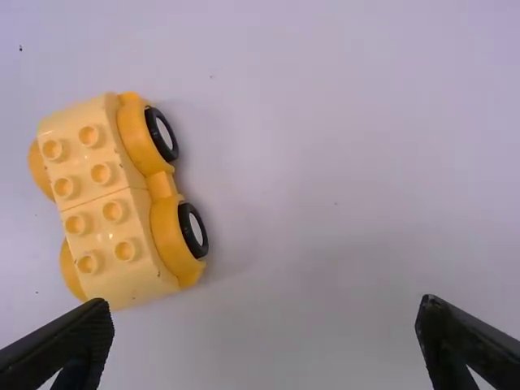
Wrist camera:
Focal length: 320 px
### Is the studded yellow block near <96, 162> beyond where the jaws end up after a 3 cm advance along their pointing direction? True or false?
true

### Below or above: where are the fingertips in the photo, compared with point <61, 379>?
above

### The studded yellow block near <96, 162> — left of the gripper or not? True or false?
true

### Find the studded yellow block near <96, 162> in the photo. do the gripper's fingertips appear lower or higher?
lower

